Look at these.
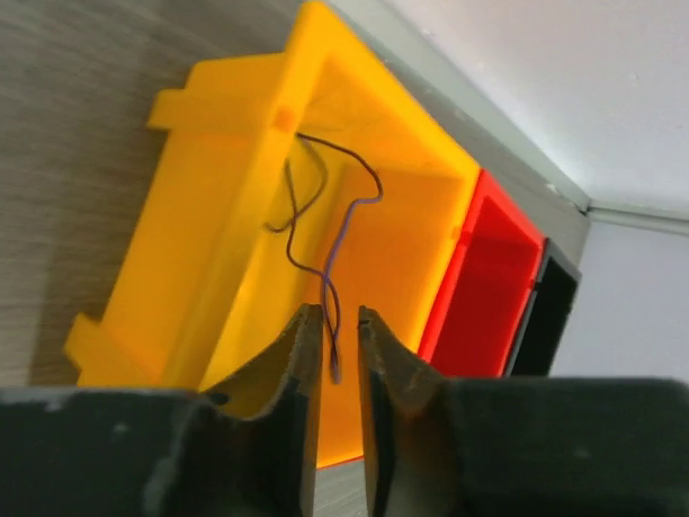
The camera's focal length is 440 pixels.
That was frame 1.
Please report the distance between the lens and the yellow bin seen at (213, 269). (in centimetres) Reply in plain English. 11.9 cm, roughly.
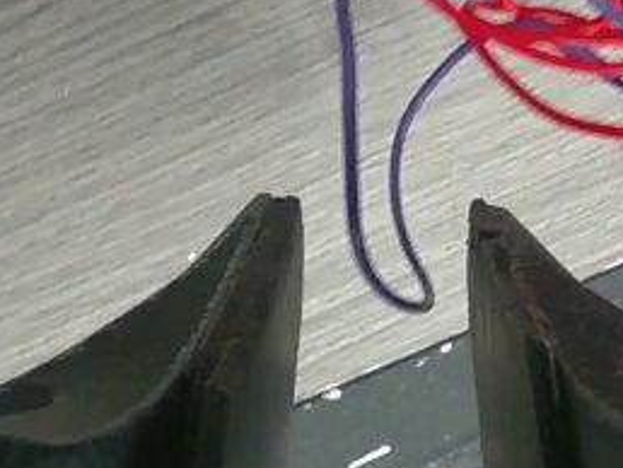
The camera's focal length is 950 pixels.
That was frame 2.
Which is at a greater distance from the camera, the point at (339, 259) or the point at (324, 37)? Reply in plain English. It would be the point at (339, 259).
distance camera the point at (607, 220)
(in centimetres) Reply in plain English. Somewhere near 22.8 cm.
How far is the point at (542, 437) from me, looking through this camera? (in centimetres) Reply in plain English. Roughly 9.0 cm from the viewpoint.
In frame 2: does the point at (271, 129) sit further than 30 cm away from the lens no
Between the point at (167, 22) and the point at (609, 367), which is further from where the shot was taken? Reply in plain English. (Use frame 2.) The point at (167, 22) is further.
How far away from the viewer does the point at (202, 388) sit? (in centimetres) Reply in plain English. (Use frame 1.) That's 12.4 cm.
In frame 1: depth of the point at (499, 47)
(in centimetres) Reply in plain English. Somewhere near 29.5 cm.
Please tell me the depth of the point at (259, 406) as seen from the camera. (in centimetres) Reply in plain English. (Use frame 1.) That's 6.8 cm.
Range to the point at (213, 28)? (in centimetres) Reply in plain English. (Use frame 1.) Roughly 18.2 cm from the viewpoint.
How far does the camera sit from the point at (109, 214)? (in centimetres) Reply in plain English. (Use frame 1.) It's about 16.8 cm away.
